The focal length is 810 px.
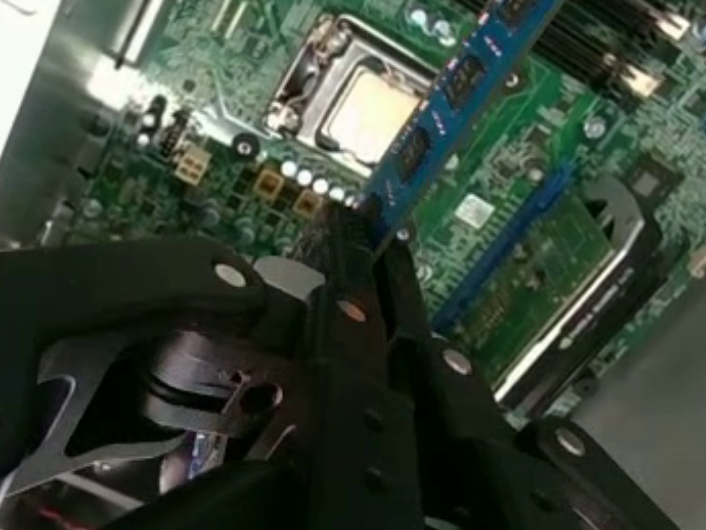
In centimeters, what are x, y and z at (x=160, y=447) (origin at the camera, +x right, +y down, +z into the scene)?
(-2.7, 2.5, 11.0)

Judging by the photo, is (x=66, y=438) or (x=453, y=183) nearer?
(x=66, y=438)

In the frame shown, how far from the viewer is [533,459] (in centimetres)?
10.4

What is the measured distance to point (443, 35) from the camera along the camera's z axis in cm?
30.6

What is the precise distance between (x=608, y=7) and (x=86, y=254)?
0.250m

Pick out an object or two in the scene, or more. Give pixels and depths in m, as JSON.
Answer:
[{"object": "square silver chip", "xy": [350, 91], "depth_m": 0.312}, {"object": "motherboard", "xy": [258, 13], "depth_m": 0.303}]

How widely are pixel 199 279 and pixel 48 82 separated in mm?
109

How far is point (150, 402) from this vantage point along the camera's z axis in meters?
0.110

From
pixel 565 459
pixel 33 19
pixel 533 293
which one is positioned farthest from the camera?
pixel 533 293

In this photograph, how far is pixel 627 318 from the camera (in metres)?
0.357

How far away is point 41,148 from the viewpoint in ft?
0.758

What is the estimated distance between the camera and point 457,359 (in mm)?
132

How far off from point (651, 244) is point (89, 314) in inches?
8.84

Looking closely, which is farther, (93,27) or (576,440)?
(93,27)

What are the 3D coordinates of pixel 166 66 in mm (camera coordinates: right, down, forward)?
(-72, -76, 312)

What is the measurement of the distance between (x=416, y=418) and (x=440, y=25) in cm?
21.0

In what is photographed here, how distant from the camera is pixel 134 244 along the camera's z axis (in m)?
0.110

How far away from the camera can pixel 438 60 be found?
12.33 inches
